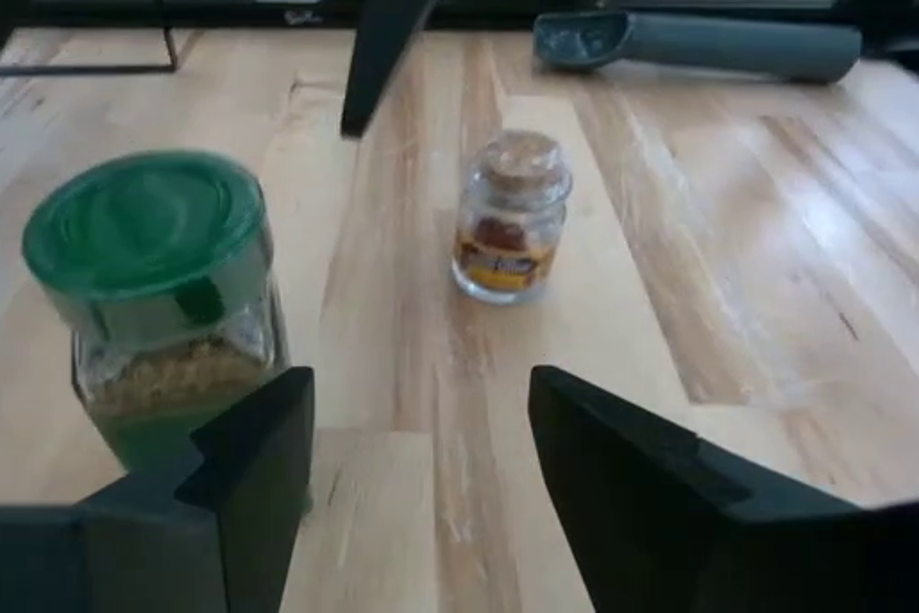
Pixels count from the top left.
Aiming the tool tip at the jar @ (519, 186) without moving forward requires four centimetres to the right and two centimetres up.
